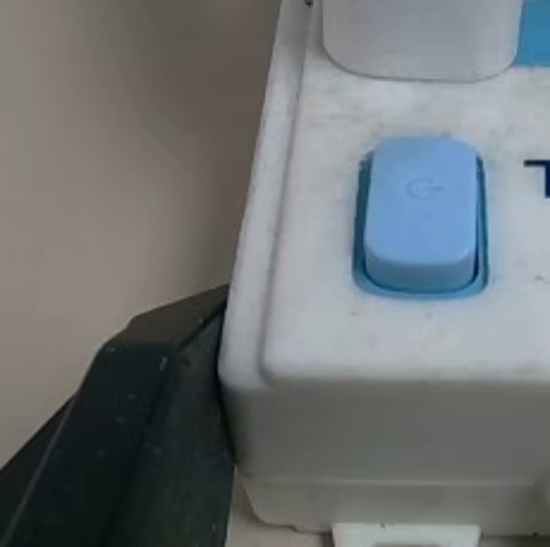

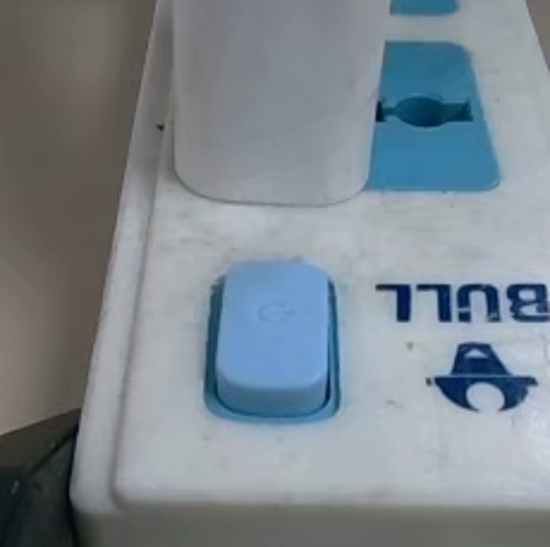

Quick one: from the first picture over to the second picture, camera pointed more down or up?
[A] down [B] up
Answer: [B]
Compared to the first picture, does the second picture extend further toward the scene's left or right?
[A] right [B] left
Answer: [A]
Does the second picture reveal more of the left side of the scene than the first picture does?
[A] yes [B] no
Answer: [B]
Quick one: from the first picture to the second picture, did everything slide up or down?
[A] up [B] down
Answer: [B]
